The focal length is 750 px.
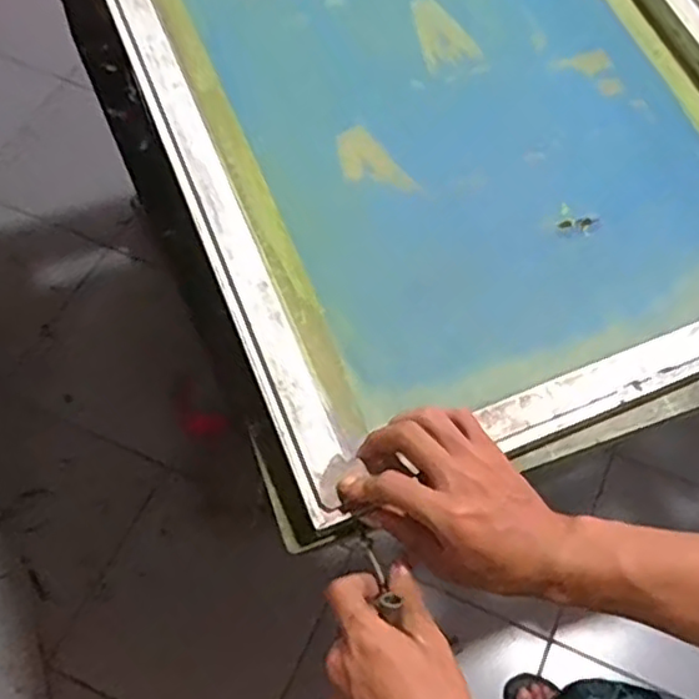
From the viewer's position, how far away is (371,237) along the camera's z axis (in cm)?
64.0

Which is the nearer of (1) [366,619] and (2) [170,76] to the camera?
(1) [366,619]

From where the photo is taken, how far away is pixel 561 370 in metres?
0.563

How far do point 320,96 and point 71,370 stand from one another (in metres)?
1.309

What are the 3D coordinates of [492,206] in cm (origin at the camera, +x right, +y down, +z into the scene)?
(12.6, -12.3, 64.6)

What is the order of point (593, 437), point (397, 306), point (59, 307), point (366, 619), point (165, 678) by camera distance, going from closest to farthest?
point (366, 619) < point (593, 437) < point (397, 306) < point (165, 678) < point (59, 307)

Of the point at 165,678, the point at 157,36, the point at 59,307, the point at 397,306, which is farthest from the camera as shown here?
the point at 59,307

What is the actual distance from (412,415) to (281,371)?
0.108m

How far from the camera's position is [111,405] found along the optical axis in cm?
176.2

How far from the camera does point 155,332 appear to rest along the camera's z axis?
182.0 centimetres

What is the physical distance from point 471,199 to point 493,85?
0.433 ft

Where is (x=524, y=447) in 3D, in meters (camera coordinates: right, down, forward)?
(0.129, 0.072, 0.533)

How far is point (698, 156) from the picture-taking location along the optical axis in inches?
26.50

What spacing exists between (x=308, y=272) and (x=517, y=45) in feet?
1.066

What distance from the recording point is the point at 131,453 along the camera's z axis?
1677 millimetres

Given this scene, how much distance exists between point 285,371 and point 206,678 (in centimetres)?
106.6

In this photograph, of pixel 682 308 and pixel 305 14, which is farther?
pixel 305 14

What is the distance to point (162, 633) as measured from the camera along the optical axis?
145.9 cm

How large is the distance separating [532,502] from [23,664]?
50.64 inches

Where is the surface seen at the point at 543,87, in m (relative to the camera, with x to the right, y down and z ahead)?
(0.185, -0.245, 0.704)

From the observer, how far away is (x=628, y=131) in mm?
678

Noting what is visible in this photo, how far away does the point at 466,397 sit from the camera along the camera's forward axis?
1.851ft
